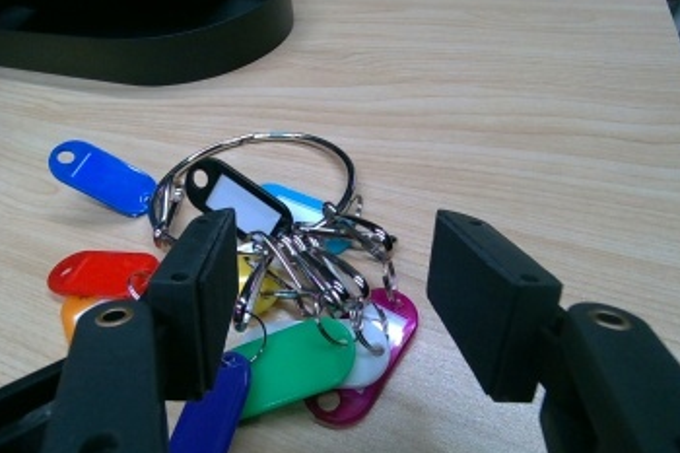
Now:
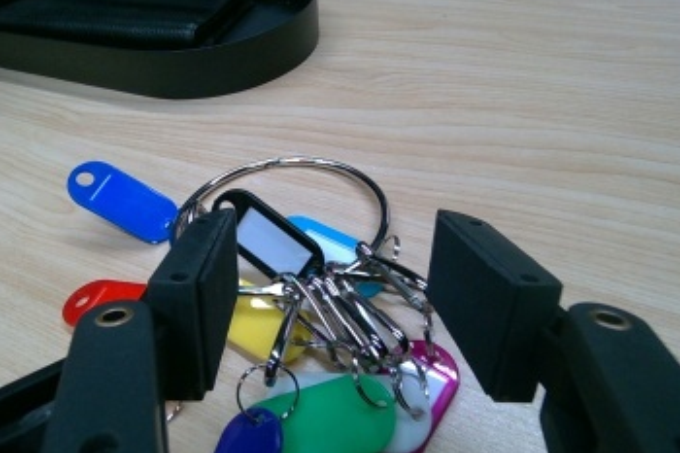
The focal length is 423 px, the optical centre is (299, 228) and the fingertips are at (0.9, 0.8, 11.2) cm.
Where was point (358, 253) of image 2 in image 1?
[324, 213]
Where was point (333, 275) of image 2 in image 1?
[300, 232]
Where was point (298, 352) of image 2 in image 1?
[268, 305]
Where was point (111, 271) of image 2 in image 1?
[94, 243]
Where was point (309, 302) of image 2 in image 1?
[278, 258]
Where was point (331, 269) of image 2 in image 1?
[298, 227]
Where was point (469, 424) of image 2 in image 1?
[426, 360]
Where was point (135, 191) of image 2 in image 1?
[114, 168]
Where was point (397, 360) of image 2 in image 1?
[357, 303]
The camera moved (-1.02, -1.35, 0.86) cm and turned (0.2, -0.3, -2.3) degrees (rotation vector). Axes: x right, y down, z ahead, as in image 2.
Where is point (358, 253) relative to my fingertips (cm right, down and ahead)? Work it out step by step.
Match in image 1: (324, 213)
Lens distortion: small
Corrected for the turn = (324, 213) rotated by (-0.2, 0.3, 2.3) degrees = (327, 216)
Shift in y = 216 - 253 = -37 px
Pixels from centre = 216 - 228 = -12 px
Depth = (focal length × move down - pixels from centre × move ahead) / shift = (423 × (-1.35) - (-12) × 0.86) / (-37) = (-571.05 - (-10.32)) / (-37) = -560.73 / (-37) = 15.2 cm
Right of the camera = (x - centre x) × depth / focal length = (358 - 299) × 15.2 / 423 = 2.1 cm
Down from the camera = (y - centre y) × depth / focal length = (253 - 228) × 15.2 / 423 = 0.9 cm
Offset = (right, down, depth) - fingertips = (2.1, 0.9, 15.2) - (0.9, 0.8, 11.2) = (1.2, 0.1, 4.0) cm
Between the fingers? no
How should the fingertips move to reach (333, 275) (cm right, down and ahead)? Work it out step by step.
Match in image 1: (300, 232)
Lens distortion: small
Corrected for the turn = (300, 232) rotated by (-0.2, 0.3, 2.3) degrees = (302, 234)
Shift in y = 234 - 275 = -41 px
Pixels from centre = 234 - 228 = 6 px
Depth = (focal length × move down - pixels from centre × move ahead) / shift = (423 × (-1.35) - 6 × 0.86) / (-41) = (-571.05 - 5.16) / (-41) = -576.21 / (-41) = 14.1 cm
Right of the camera = (x - centre x) × depth / focal length = (333 - 299) × 14.1 / 423 = 1.1 cm
Down from the camera = (y - centre y) × depth / focal length = (275 - 228) × 14.1 / 423 = 1.6 cm
Offset = (right, down, depth) - fingertips = (1.1, 1.6, 14.1) - (0.9, 0.8, 11.2) = (0.2, 0.8, 2.9) cm
Between the fingers? no
